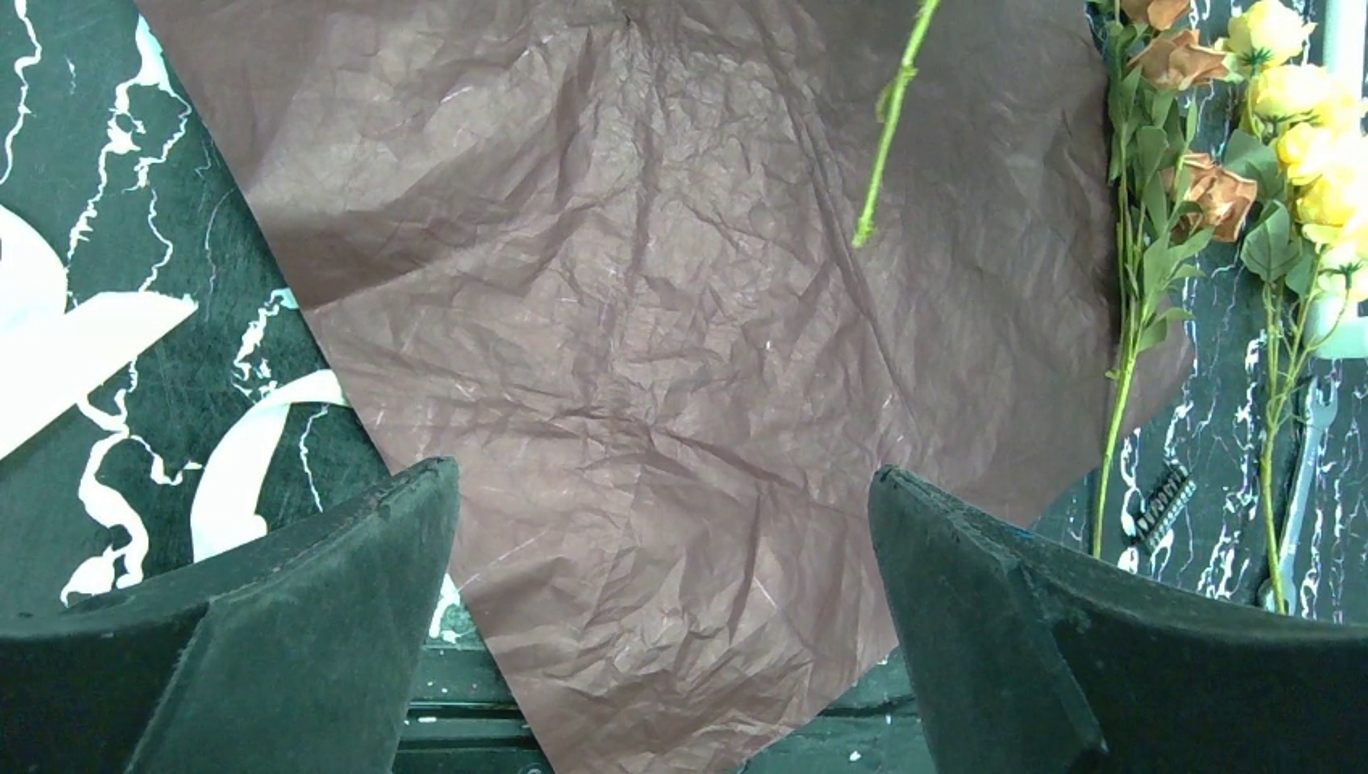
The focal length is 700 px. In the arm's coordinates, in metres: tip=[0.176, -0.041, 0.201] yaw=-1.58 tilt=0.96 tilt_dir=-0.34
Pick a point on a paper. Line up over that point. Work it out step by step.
Paper: at (554, 178)
Going straight down, the gripper lands at: (492, 436)
Offset right in the picture ~ 0.028 m
Offset up in the picture ~ 0.120 m
Picture right, in the arm's axes = (cos(yaw), sin(yaw)) = (cos(-1.58), sin(-1.58)) = (-0.009, -1.000)
Picture up, in the arm's axes = (-sin(yaw), cos(yaw)) = (1.000, -0.009)
Move = offset right * picture right + offset up * picture up = 0.028 * (-0.009, -1.000) + 0.120 * (1.000, -0.009) = (0.120, -0.029) m
New position = tip + move = (0.176, -0.041) + (0.120, -0.029) = (0.296, -0.070) m
Length of the move = sqrt(0.120**2 + (-0.029)**2) = 0.123 m
Lined up to begin with (within 0.02 m)? 0.123 >= 0.02, so no
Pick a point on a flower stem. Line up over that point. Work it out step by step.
Flower stem: at (904, 76)
Going straight down, the gripper lands at: (492, 436)
Offset right in the picture ~ 0.239 m
Offset up in the picture ~ 0.208 m
Picture right, in the arm's axes = (cos(yaw), sin(yaw)) = (cos(-1.58), sin(-1.58)) = (-0.009, -1.000)
Picture up, in the arm's axes = (-sin(yaw), cos(yaw)) = (1.000, -0.009)
Move = offset right * picture right + offset up * picture up = 0.239 * (-0.009, -1.000) + 0.208 * (1.000, -0.009) = (0.206, -0.241) m
New position = tip + move = (0.176, -0.041) + (0.206, -0.241) = (0.382, -0.282) m
Length of the move = sqrt(0.206**2 + (-0.241)**2) = 0.317 m
Lined up to begin with (within 0.02 m)? 0.317 >= 0.02, so no
